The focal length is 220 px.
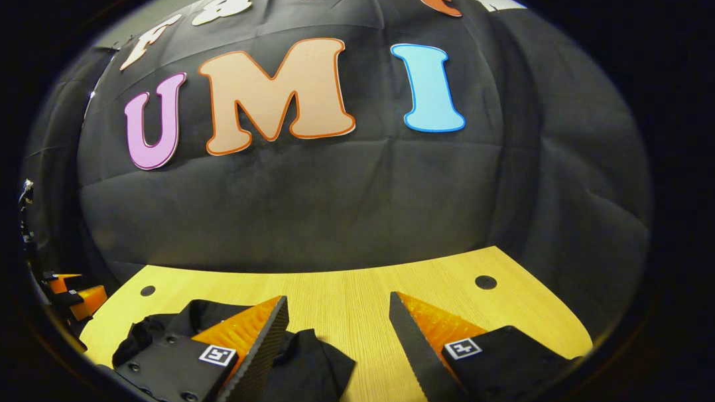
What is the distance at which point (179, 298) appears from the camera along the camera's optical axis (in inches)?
13.22

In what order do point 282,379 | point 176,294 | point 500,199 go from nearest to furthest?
point 282,379 → point 176,294 → point 500,199

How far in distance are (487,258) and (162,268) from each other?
3.208 feet

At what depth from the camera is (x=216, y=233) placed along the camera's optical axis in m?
0.47

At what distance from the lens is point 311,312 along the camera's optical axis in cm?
35.2

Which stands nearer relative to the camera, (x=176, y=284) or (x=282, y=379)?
(x=282, y=379)

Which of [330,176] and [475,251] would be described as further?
[475,251]

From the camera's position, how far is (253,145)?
1.425ft

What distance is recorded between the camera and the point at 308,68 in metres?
0.40

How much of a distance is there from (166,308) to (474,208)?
829mm

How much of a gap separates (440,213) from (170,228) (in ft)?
2.42

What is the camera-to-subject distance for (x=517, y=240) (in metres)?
0.61

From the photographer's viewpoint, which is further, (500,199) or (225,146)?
(500,199)

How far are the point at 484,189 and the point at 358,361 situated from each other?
1.785ft

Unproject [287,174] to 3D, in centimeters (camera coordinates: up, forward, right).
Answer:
(6.9, 46.1, -15.1)

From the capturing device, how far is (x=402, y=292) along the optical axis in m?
0.41

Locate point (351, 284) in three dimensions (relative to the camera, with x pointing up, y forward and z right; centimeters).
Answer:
(-20.4, 44.6, -0.9)

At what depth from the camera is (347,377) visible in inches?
7.95

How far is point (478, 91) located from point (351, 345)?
72.7cm

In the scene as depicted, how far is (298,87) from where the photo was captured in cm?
41.1

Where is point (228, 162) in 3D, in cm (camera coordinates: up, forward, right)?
(10.9, 43.4, -29.0)

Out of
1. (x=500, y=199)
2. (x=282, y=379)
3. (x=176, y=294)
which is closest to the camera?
(x=282, y=379)

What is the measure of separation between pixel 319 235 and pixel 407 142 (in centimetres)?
31.9
